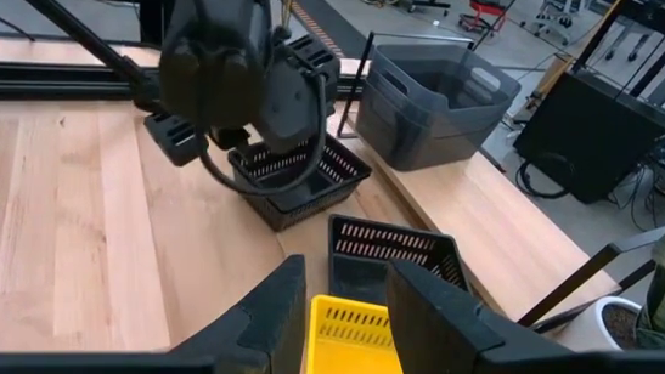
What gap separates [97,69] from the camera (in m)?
0.61

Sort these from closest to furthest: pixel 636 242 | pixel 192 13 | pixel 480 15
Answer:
pixel 192 13, pixel 636 242, pixel 480 15

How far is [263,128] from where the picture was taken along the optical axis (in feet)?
0.90

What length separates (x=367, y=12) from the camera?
13.638ft

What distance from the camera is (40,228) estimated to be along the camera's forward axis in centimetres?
39.9

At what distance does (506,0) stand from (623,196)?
10.759 feet

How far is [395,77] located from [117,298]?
0.43m

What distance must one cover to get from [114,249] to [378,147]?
38.3 cm

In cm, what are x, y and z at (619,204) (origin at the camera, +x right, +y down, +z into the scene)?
(172.7, 10.8, 244.0)

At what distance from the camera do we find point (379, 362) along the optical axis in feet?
1.26

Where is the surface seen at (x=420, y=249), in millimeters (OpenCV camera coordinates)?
(105, 76, 477)

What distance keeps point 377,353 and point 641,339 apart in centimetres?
26.2

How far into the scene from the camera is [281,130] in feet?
0.91

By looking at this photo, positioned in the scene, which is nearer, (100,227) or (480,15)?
(100,227)

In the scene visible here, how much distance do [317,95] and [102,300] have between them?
0.28 meters

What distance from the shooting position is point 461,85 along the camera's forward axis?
2.203 ft

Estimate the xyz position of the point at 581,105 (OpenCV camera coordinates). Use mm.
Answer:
(1377, -453, 2254)

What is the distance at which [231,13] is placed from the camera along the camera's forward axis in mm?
205

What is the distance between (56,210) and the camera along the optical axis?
421 mm

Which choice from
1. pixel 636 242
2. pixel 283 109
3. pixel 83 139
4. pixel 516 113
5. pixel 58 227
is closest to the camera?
pixel 283 109

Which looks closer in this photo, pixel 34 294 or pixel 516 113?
pixel 34 294

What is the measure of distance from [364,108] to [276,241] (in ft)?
0.86

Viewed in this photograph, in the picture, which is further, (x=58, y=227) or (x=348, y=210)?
(x=348, y=210)
